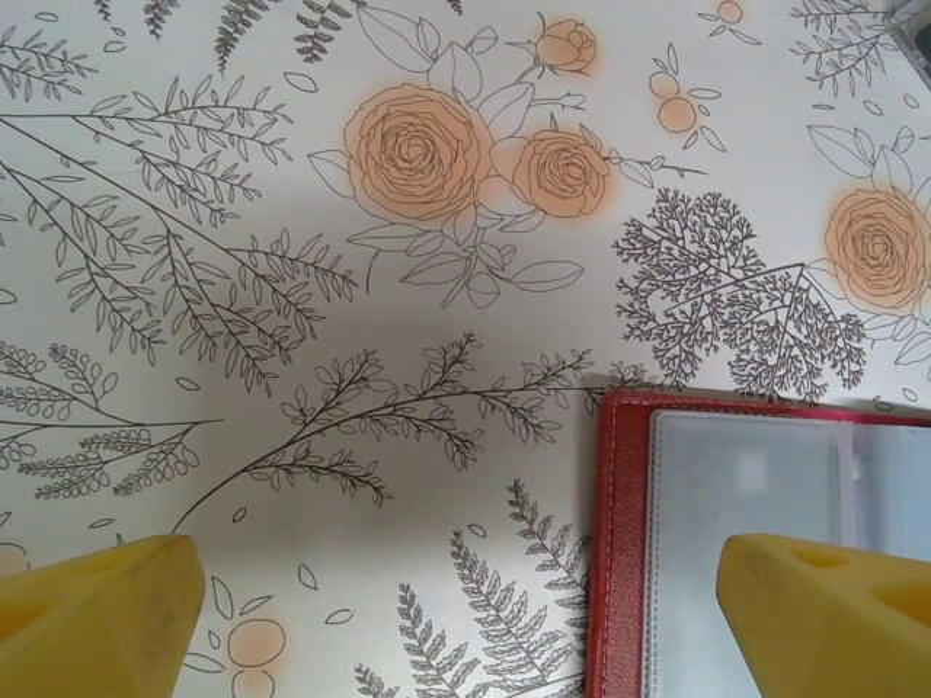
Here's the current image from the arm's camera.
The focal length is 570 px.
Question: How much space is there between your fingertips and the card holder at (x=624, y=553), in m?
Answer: 0.066 metres

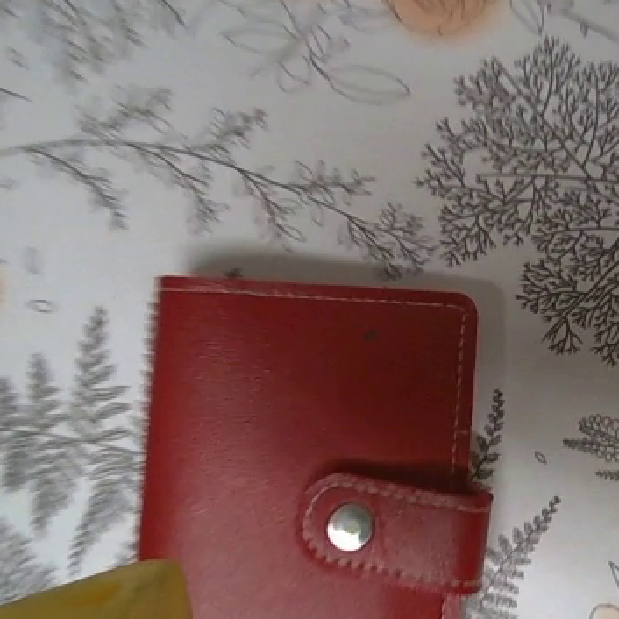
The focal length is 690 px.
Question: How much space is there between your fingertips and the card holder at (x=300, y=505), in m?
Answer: 0.062 metres

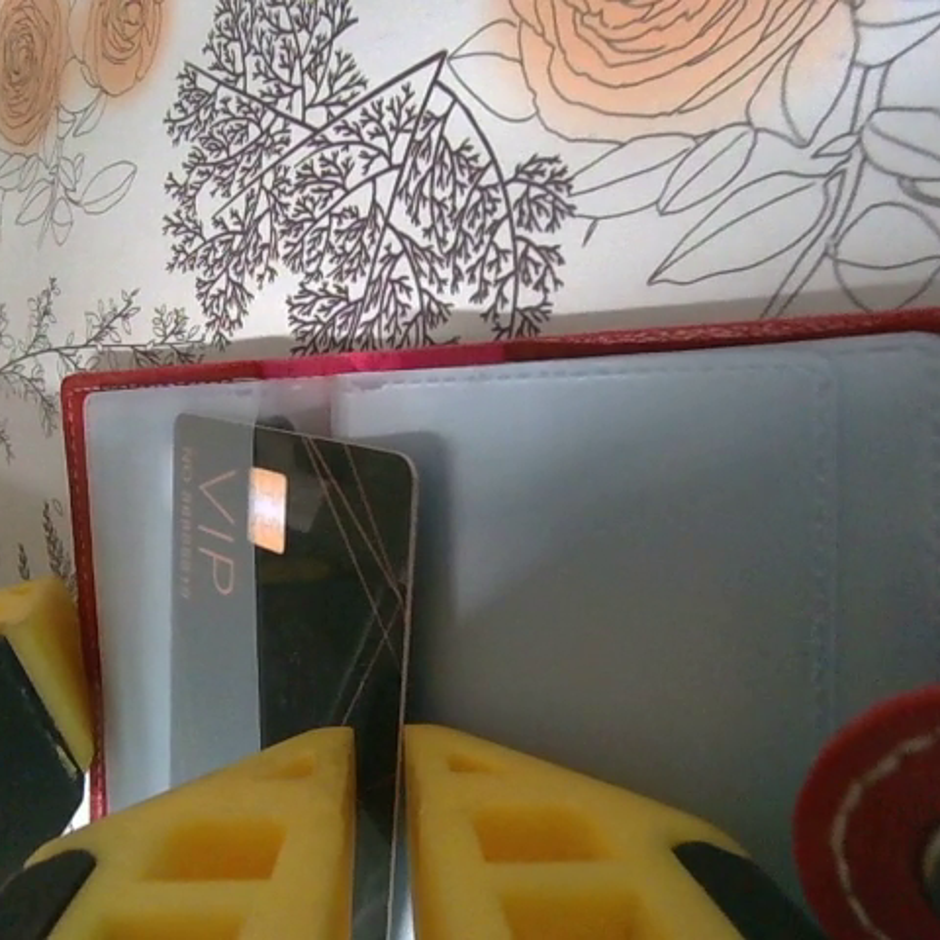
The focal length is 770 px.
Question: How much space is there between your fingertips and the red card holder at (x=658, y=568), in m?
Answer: 0.041 metres

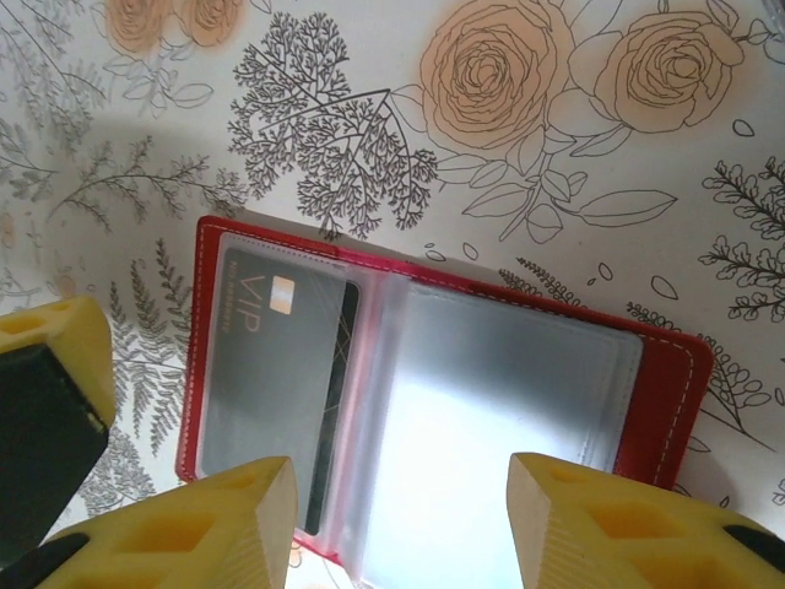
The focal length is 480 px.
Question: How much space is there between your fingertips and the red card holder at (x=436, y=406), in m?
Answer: 0.046 metres

